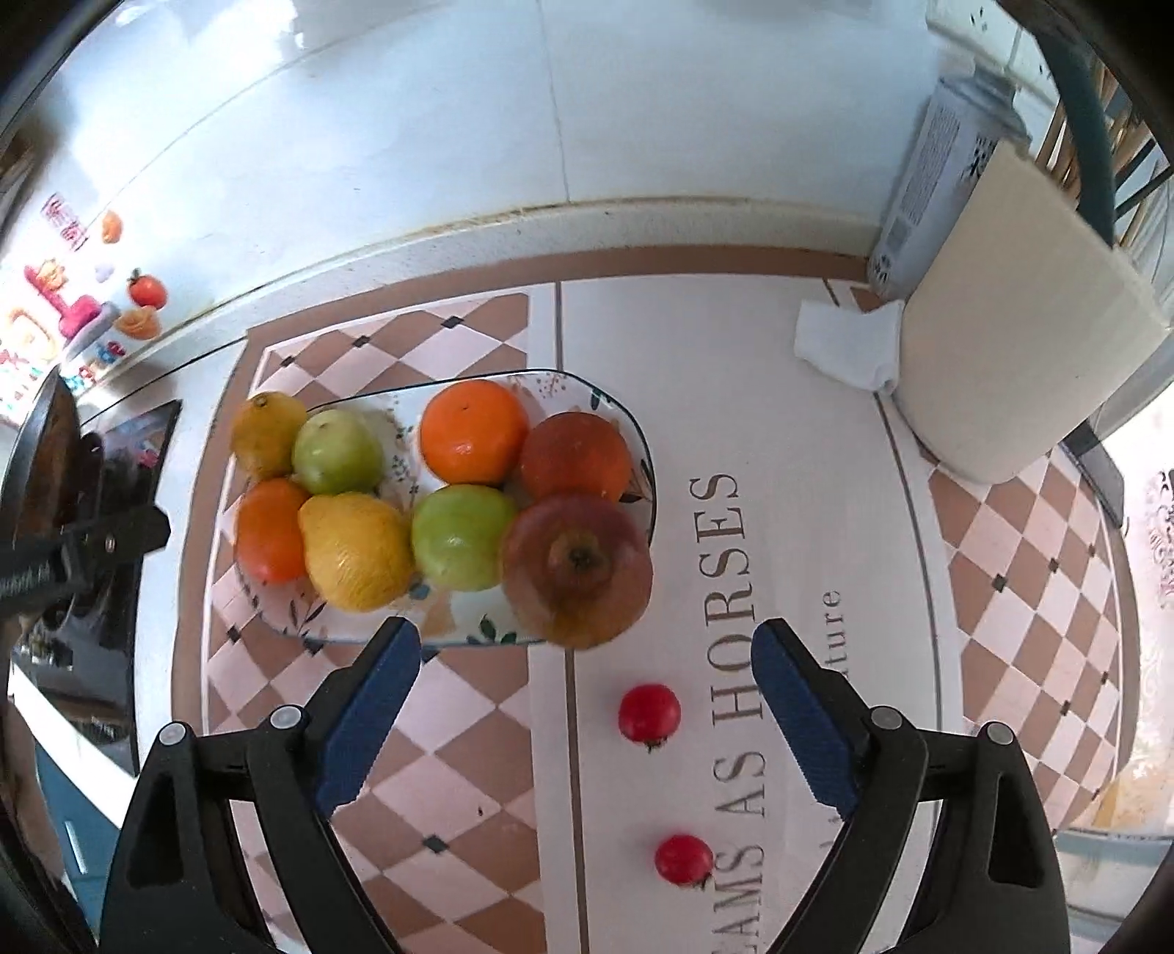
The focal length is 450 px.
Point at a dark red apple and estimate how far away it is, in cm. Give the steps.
Position in the image: (577, 564)
Edge pixels: (543, 500), (610, 639)
Size in pixels = √((610 − 543)² + (639 − 500)²) = 154 px
True size ≈ 5.9 cm
Depth = focal length × true size ÷ size in pixels = 450 × 5.9 ÷ 154 = 17.2 cm
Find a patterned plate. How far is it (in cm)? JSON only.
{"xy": [446, 617], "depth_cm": 22.8}
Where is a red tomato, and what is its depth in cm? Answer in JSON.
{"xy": [650, 710], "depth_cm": 19.6}
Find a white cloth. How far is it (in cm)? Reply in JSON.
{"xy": [850, 346], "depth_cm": 27.4}
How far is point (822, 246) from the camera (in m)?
0.320
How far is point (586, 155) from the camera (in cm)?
26.0
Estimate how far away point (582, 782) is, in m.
0.206
